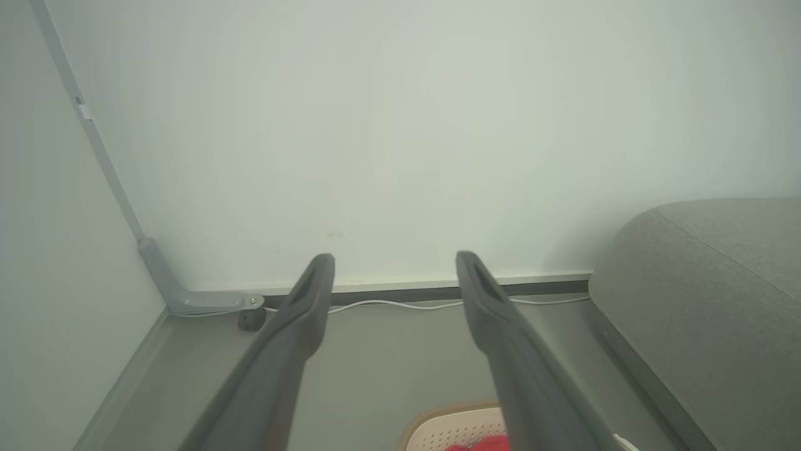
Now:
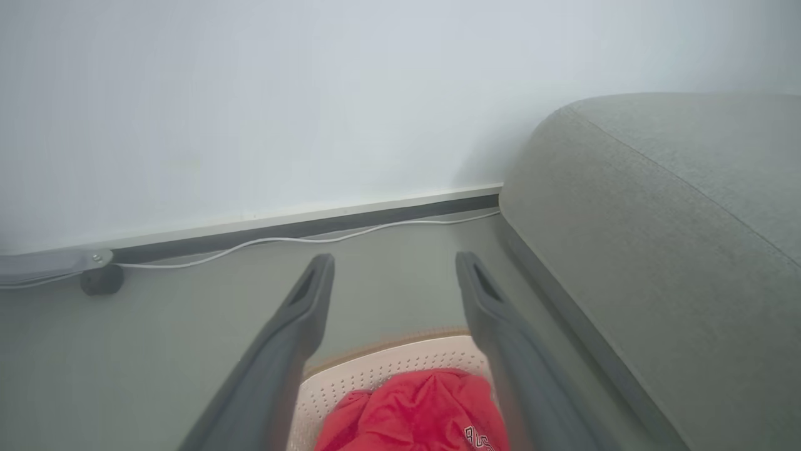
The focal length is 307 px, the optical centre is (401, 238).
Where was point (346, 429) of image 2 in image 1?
out of view
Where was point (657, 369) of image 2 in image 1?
out of view
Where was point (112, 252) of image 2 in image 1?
[264, 297]
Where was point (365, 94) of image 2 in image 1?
[474, 193]
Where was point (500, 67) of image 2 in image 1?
[589, 174]
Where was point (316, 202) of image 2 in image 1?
[420, 274]
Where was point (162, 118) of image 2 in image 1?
[326, 205]
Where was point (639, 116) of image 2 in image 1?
[724, 222]
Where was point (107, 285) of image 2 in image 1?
[255, 324]
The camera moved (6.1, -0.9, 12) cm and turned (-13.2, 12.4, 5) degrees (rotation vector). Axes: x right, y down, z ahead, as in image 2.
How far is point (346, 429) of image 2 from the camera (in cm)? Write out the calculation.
In image 1: out of view, so can't triangulate
Depth ≈ 38.2 cm
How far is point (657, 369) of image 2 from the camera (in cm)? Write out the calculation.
In image 1: out of view, so can't triangulate
Depth ≈ 37.3 cm
